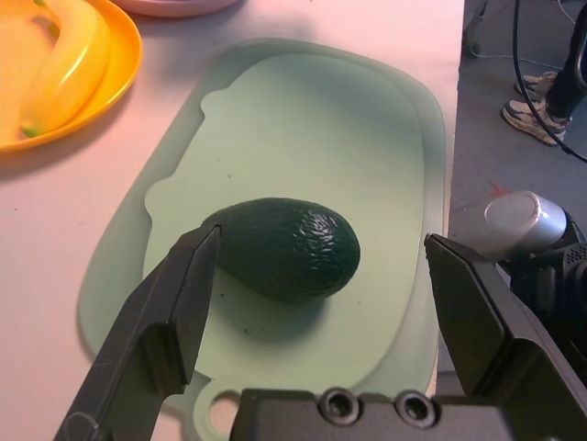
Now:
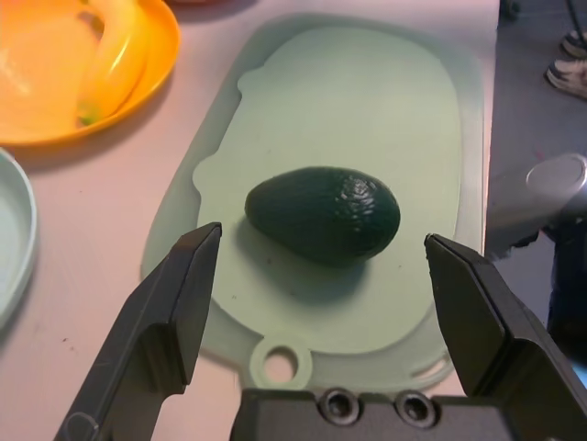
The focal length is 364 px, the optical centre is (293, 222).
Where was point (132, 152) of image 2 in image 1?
[80, 168]
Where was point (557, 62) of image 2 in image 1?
[511, 102]
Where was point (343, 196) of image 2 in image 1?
[301, 232]
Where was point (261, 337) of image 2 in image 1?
[208, 380]
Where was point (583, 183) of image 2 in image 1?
[537, 219]
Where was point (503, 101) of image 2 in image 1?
[463, 134]
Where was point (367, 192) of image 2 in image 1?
[326, 229]
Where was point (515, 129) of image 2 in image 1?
[475, 161]
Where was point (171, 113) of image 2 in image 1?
[127, 129]
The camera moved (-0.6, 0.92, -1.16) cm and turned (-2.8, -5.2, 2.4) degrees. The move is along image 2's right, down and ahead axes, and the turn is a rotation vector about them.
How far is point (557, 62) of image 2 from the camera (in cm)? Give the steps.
Same point in image 1: (511, 102)
Lens distortion: small
Corrected for the turn = (511, 102) rotated by (2.8, 5.2, -2.4) degrees = (557, 63)
Disparity in y = 63 - 62 = 1 px, too small to triangulate
Estimated depth: about 172.5 cm
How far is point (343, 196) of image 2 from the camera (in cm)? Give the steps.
Same point in image 1: (301, 232)
Lens distortion: small
Corrected for the turn = (301, 232) rotated by (2.8, 5.2, -2.4) degrees = (334, 213)
Disparity in y = 213 - 196 = 17 px
Pixels from centre = 213 - 222 = -9 px
Depth = (focal length * move down - pixels from centre * move ahead) / disparity = (364 * 0.92 - (-9) * (-1.16)) / 17 = (334.88 - 10.44) / 17 = 324.44 / 17 = 19.1 cm
